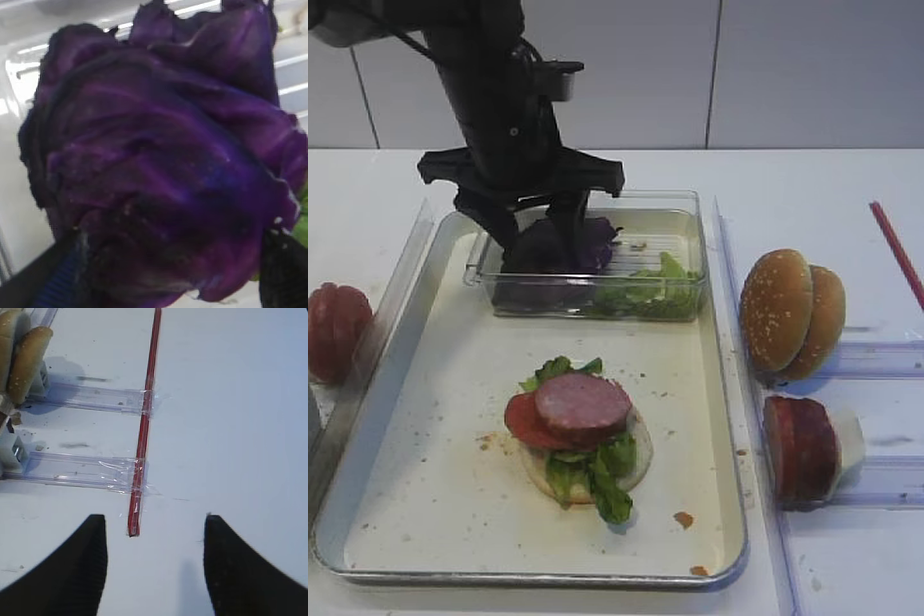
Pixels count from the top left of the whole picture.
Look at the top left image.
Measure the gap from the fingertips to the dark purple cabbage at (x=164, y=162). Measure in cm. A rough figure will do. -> 3 cm
